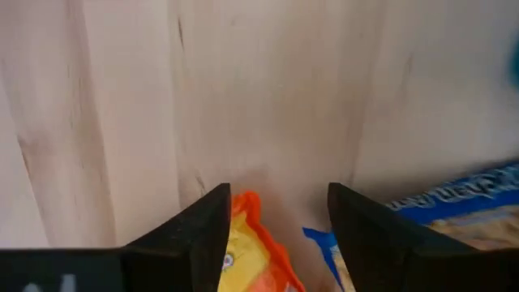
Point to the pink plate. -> I don't see any pink plate in this image.
Point to the blue-and-yellow packet, then give the depth in centimetres. -> [439, 215], 11.2 cm
